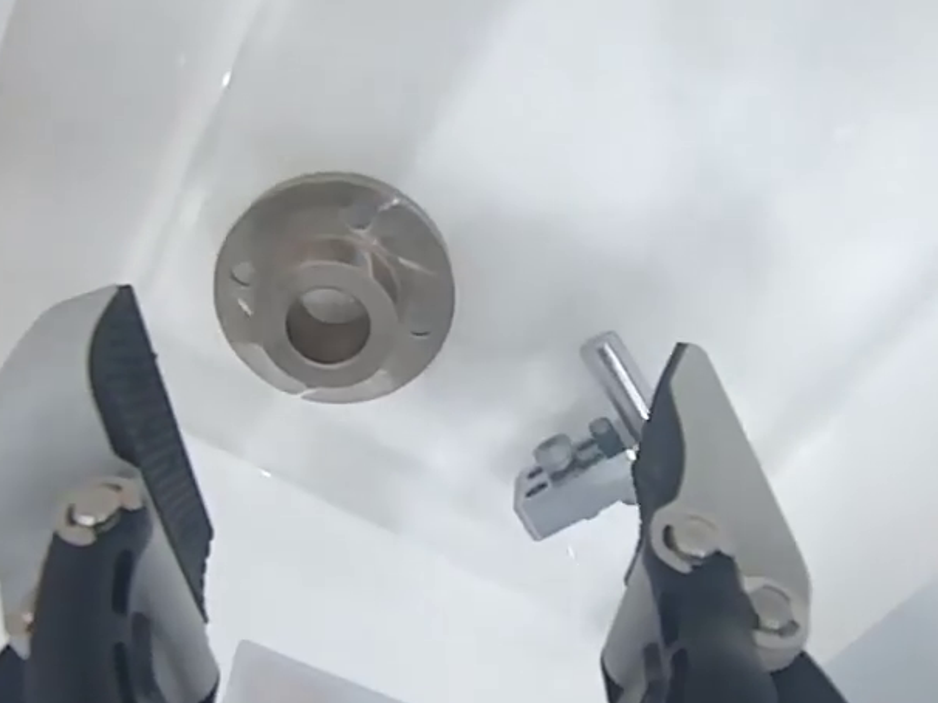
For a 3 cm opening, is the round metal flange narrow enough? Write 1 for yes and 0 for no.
0
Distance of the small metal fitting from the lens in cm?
It's roughly 18.7 cm from the lens.
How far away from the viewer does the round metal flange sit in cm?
Its depth is about 16.4 cm.
